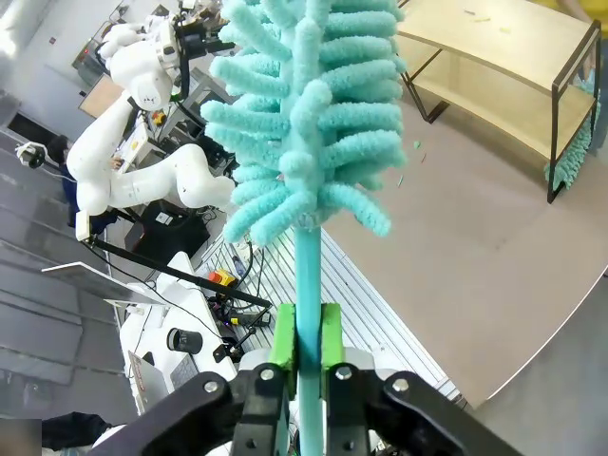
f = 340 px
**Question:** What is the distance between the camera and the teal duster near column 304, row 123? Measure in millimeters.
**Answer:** 97 mm

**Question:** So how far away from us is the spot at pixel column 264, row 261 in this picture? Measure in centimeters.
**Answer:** 120.7 cm

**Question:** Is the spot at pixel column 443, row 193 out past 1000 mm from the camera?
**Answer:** no

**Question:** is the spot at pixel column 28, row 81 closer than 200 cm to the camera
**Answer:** no

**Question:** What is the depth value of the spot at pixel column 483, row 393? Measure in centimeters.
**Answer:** 56.6 cm

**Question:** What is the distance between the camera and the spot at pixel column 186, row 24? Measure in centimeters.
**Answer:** 62.9 cm

